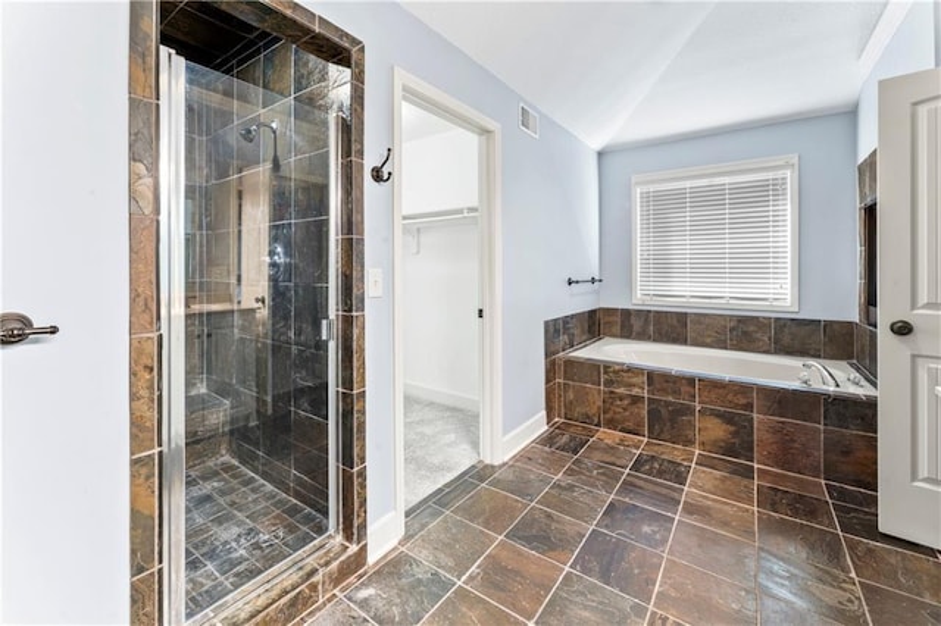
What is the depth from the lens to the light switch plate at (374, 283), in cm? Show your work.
Edge pixels: (374, 268), (375, 298)
Real size across the line of sight ≈ 12.8 cm
Size in pixels = √((375 − 374)² + (298 − 268)²) = 30 px
Focal length ≈ 410 px
Depth = focal length × real size / size in pixels = 410 × 12.8 / 30 = 174.9 cm
